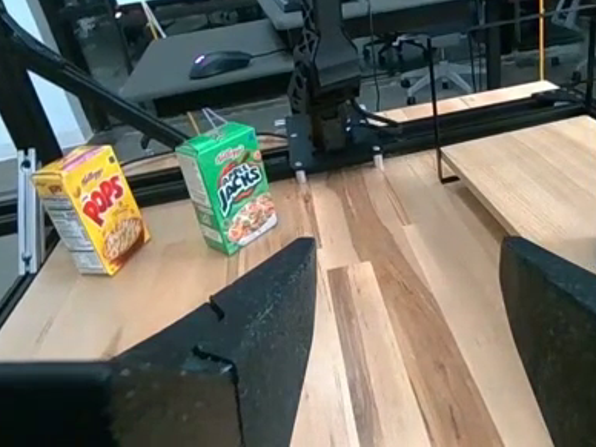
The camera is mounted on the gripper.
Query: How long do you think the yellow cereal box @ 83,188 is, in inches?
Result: 5 inches.
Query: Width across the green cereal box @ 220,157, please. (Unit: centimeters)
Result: 8 centimeters.
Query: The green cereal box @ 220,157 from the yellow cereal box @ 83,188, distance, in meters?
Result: 0.15 meters.
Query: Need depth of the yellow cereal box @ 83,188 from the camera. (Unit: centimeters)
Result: 50 centimeters.
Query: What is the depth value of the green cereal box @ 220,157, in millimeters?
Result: 484 millimeters.
